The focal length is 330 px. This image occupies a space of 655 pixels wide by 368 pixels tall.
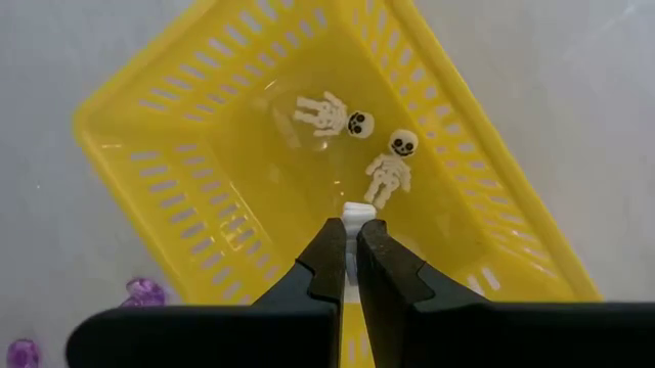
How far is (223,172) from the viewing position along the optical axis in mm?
159

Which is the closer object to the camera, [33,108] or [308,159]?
[308,159]

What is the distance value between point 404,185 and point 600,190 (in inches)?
3.26

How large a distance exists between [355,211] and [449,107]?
0.042 meters

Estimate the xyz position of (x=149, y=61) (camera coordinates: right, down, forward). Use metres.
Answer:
(-0.057, -0.039, 0.107)

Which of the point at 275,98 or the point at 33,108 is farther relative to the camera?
the point at 33,108

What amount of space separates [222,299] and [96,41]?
0.148 m

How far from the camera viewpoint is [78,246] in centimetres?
18.9

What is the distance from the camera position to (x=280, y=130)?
153 mm

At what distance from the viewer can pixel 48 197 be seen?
0.187m

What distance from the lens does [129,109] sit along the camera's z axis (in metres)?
0.119

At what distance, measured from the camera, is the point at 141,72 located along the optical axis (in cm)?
10.8

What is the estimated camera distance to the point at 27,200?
0.190 m

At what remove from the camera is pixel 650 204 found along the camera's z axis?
0.451 ft

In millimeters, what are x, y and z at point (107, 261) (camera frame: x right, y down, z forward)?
(-123, 45, 186)

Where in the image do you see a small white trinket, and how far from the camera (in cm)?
(356, 214), 10.6 cm

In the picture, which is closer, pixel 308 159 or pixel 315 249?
pixel 315 249

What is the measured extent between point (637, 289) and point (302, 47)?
0.178 meters

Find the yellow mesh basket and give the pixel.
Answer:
[184, 175]
